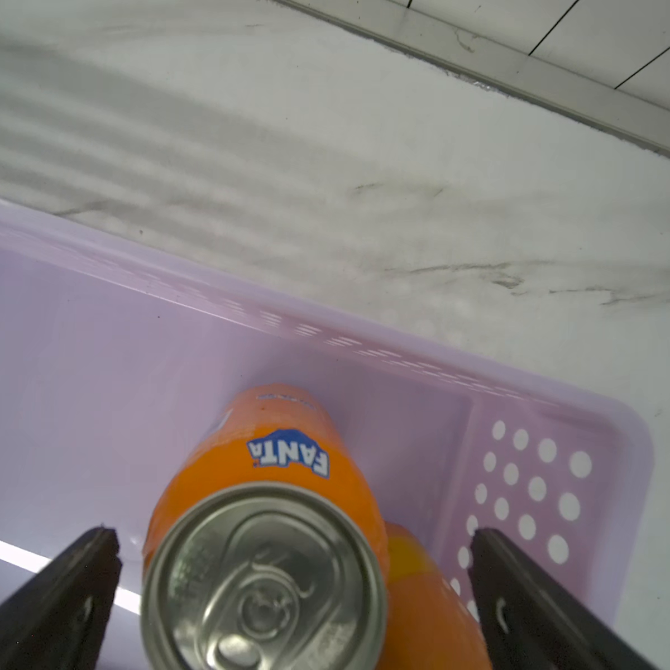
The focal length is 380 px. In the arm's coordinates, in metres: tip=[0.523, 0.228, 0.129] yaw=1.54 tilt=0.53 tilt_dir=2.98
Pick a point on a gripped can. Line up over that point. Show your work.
Gripped can: pixel (266, 540)
Spot straight below the gripper: (298, 549)
Offset right in the image ≈ -0.008 m
Offset up in the image ≈ 0.008 m
Image right, in the arm's axes = (cos(yaw), sin(yaw)) = (cos(1.54), sin(1.54)) = (0.031, 1.000)
Image up, in the arm's axes = (-sin(yaw), cos(yaw)) = (-1.000, 0.031)
Move = offset right × image right + offset up × image up = -0.008 × (0.031, 1.000) + 0.008 × (-1.000, 0.031) = (-0.008, -0.008) m
Target = tip + move = (0.523, 0.228) + (-0.008, -0.008) = (0.515, 0.220) m
Length of the move = √((-0.008)² + (-0.008)²) = 0.011 m
Lined up to begin with (within 0.02 m)? 0.011 < 0.02, so yes
